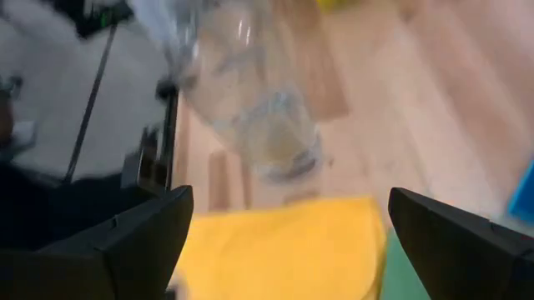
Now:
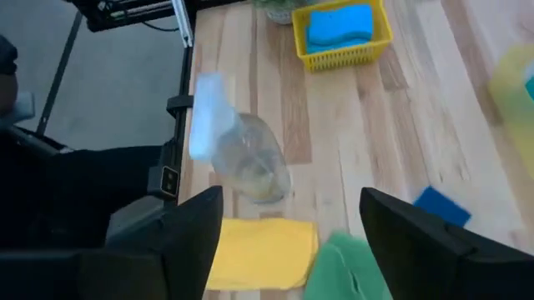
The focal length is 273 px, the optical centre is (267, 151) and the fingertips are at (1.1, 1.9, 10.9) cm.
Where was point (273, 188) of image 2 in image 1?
[297, 147]
